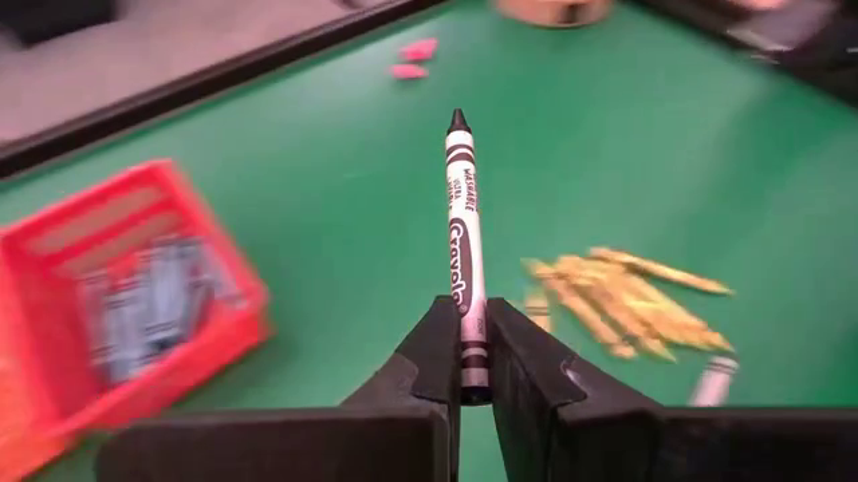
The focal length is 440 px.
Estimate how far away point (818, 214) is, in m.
0.349
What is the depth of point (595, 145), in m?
0.397
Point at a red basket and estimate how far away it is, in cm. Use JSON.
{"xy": [82, 236], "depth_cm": 28.8}
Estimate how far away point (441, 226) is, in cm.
34.6
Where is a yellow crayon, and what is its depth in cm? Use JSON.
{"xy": [540, 269], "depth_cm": 32.0}
